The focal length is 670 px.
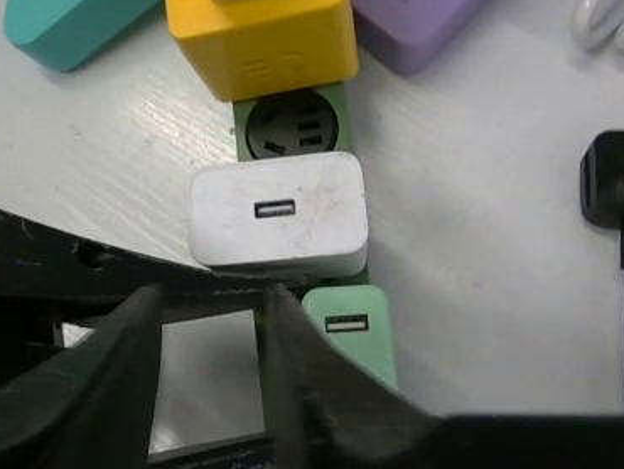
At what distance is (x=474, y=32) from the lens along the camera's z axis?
294 millimetres

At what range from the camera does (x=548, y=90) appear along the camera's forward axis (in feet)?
0.94

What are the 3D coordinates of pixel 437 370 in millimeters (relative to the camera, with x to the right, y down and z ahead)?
(49, 54, 272)

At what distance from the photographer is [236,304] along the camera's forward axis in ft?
0.66

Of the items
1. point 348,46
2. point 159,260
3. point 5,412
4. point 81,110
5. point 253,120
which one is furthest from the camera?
point 81,110

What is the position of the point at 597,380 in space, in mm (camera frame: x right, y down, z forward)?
(108, 56, 266)

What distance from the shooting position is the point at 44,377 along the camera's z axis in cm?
9.1

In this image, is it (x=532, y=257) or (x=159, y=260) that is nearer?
(x=159, y=260)

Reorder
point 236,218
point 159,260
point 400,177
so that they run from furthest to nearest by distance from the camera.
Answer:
point 400,177, point 236,218, point 159,260

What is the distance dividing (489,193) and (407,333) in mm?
67

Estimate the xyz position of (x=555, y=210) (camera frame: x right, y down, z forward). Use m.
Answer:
(0.097, -0.010, 0.279)

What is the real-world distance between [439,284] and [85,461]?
7.93 inches

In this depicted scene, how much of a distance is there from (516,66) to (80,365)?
24.5cm

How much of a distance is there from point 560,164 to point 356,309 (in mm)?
133

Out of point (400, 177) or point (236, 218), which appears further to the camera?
point (400, 177)

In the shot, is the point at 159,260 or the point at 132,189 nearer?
the point at 159,260

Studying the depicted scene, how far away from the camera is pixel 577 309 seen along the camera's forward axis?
271mm

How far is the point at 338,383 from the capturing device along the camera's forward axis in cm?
9.3

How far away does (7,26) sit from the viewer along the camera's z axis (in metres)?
0.28

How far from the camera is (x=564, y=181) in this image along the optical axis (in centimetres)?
28.0

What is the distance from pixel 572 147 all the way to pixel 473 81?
49mm

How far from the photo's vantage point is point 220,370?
11.03 inches

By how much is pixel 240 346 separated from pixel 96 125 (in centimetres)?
12.5
